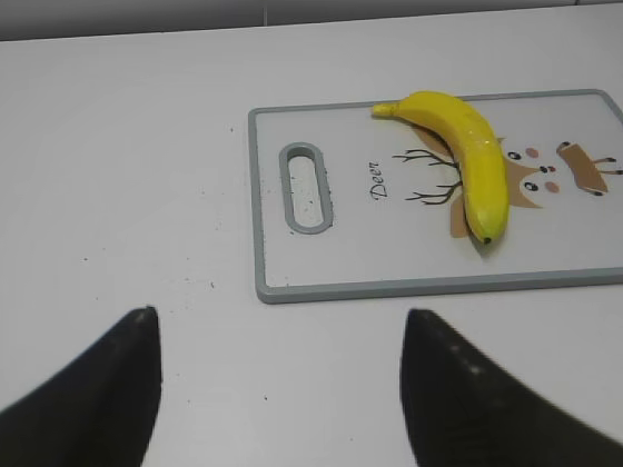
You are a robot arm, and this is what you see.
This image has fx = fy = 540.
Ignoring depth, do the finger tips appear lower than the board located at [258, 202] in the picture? yes
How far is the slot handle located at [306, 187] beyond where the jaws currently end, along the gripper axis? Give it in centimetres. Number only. 37.0
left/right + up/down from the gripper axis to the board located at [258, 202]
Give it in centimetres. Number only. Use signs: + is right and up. -1.5, -9.5
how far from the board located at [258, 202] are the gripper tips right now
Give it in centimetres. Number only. 36.7
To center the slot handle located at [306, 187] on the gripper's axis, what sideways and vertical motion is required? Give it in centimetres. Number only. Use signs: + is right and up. +2.8, -8.6
